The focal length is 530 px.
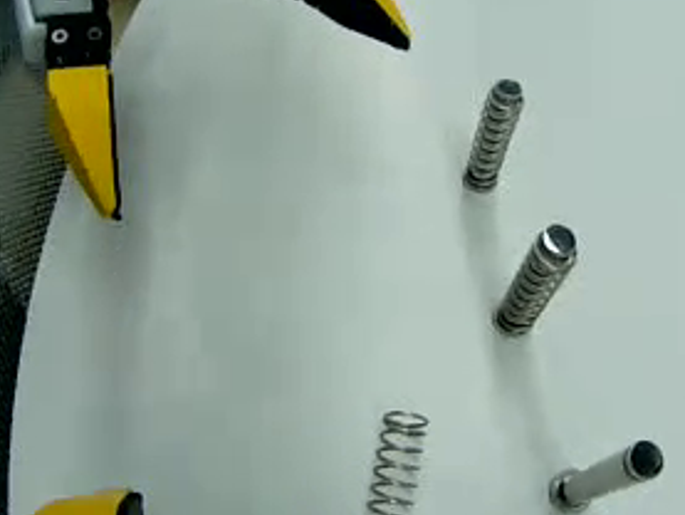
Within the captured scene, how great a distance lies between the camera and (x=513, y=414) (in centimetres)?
18.5

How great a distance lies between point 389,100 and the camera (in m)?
0.280

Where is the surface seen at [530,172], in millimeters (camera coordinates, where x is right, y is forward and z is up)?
(95, 252, 44)

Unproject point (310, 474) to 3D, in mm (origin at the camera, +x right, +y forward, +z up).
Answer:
(-14, 176, -77)

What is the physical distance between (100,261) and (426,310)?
150 millimetres

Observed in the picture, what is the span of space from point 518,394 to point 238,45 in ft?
0.857

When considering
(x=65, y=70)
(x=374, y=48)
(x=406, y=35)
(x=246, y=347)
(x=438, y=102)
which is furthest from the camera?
(x=374, y=48)

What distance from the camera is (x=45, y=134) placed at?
289 mm

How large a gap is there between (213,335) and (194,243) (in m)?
0.046

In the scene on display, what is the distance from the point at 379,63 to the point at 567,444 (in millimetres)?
234

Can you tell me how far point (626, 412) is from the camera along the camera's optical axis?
18.2 cm

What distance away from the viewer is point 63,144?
14.7cm

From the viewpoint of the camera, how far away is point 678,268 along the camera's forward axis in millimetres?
219

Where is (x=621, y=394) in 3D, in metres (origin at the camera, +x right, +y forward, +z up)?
(0.112, 0.187, -0.057)

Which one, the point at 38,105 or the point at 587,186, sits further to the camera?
the point at 38,105

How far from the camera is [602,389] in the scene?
0.188 m

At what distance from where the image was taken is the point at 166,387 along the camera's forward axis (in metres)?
0.194

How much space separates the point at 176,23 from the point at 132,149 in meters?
0.124

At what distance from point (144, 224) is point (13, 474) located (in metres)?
0.129

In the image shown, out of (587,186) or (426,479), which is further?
(587,186)

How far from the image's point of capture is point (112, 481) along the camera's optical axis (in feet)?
0.568

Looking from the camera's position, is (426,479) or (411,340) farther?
(411,340)

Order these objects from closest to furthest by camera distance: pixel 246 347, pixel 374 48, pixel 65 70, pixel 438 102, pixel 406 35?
pixel 65 70 < pixel 246 347 < pixel 406 35 < pixel 438 102 < pixel 374 48
